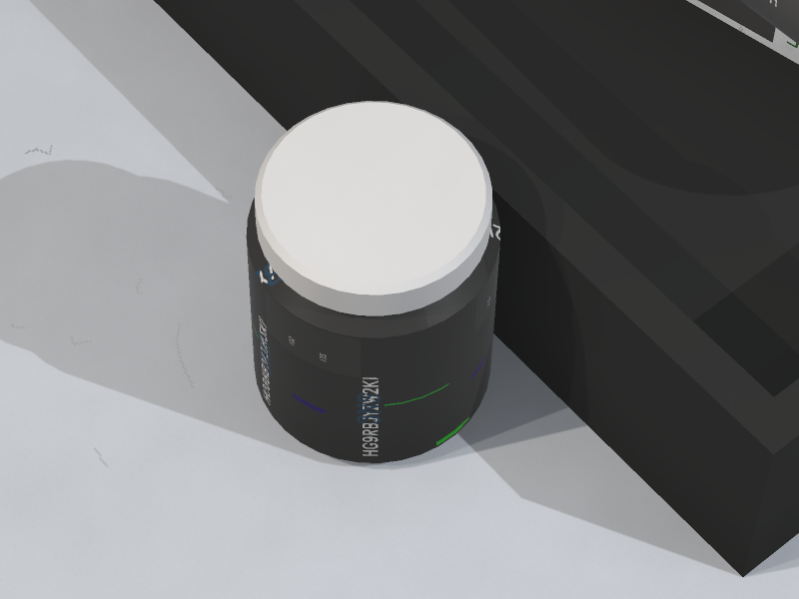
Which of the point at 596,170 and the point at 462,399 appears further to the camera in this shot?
the point at 596,170

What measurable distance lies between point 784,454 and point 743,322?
0.109 meters

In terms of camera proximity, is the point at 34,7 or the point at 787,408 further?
the point at 34,7

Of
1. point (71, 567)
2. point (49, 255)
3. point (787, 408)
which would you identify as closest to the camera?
point (787, 408)

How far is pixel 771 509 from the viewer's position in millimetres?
818

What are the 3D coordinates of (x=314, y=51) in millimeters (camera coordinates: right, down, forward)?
(-27, -79, 882)

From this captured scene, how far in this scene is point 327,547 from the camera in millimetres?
850

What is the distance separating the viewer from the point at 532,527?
2.805 feet

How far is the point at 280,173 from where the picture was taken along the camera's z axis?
2.646ft

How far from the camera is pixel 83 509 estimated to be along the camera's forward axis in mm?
857

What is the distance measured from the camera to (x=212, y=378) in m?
0.883

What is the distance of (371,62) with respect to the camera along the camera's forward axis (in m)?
0.859

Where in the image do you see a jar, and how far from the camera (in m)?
(373, 281), 0.786 m

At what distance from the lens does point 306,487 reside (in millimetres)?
862

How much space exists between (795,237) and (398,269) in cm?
18.1

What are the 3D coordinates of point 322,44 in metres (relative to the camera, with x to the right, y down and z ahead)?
(-0.024, -0.081, 0.874)

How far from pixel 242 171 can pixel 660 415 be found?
0.182 m

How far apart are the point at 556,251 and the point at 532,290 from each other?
0.032 m
